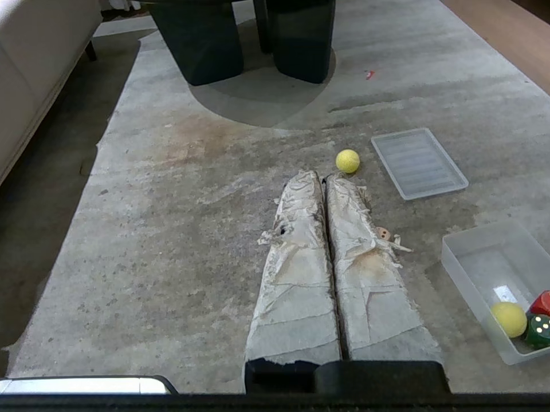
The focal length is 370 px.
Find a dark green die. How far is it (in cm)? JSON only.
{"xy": [542, 335], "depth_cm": 64.3}
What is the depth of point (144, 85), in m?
1.531
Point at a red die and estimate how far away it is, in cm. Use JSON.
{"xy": [549, 305], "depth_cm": 67.7}
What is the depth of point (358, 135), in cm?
114.8
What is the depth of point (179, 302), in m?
0.827
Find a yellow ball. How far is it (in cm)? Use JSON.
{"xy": [509, 313], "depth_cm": 66.9}
